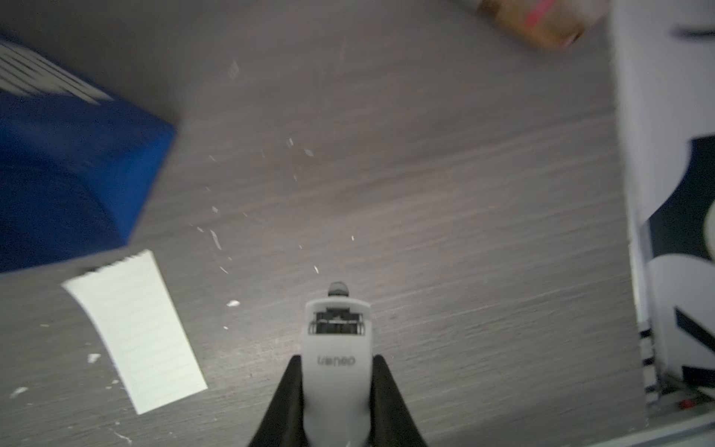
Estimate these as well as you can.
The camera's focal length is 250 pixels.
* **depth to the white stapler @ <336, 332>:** 75 mm
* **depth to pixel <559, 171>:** 223 mm
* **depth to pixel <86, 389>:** 230 mm
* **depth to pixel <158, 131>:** 209 mm
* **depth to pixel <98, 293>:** 221 mm
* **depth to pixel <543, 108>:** 217 mm
